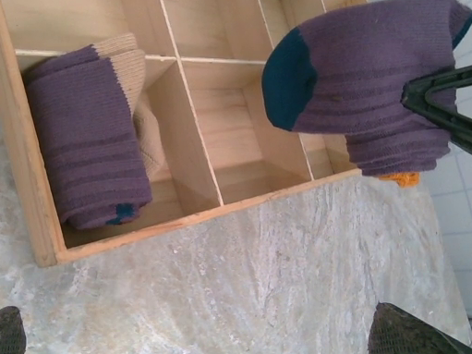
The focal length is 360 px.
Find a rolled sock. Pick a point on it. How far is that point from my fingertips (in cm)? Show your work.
Where the fingertips would meet: pixel (197, 325), depth ≈ 9.6 cm
Rolled sock: pixel (88, 142), depth ≈ 20.3 cm
Forward = object depth - fingertip depth = 20.3 - 9.6 = 10.7 cm
Right of the fingertips ≈ -6.0 cm
Down from the fingertips ≈ -6.5 cm
Straight-line distance = √(forward² + right² + down²) = √(10.7² + (-6.0)² + (-6.5)²) = 13.9 cm
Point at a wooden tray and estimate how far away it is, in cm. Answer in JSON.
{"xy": [10, 133], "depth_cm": 20.3}
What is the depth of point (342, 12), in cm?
22.4
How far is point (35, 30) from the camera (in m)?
0.245
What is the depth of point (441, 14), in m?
0.209
